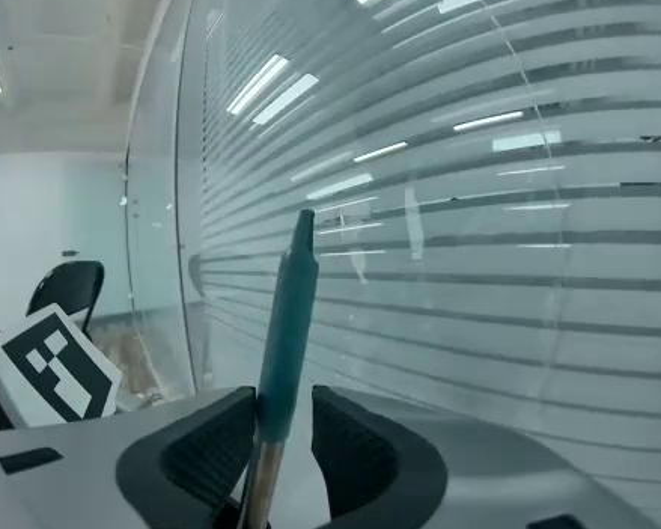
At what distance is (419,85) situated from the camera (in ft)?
0.392

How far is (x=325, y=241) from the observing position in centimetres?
18.0

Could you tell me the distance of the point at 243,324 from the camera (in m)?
0.287

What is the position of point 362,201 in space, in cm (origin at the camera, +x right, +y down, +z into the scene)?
(2.2, -4.3, 15.6)

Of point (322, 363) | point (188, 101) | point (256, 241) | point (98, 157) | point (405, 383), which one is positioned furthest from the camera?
point (98, 157)

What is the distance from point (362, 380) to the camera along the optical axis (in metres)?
0.166

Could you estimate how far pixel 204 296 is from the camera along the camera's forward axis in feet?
1.240

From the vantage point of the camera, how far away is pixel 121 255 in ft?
7.507

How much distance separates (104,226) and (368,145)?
3.577 meters

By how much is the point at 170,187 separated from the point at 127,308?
123.88 inches

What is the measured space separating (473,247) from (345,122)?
0.121 metres

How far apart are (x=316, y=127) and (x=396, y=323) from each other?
16.2 centimetres

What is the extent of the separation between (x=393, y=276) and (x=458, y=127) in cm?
9.4

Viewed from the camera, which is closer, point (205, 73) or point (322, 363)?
point (322, 363)

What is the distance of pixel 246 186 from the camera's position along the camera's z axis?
251mm

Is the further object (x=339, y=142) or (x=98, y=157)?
(x=98, y=157)

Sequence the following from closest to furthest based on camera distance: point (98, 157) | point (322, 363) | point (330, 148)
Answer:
point (330, 148) → point (322, 363) → point (98, 157)

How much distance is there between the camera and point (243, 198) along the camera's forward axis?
25.8 centimetres

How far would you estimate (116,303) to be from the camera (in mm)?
2203

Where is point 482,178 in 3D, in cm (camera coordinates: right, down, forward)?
(8.0, -4.4, 10.8)

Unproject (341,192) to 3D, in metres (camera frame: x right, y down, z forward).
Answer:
(0.009, -0.053, 0.166)

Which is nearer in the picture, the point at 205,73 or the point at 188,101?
the point at 205,73

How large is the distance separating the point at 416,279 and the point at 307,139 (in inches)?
5.57
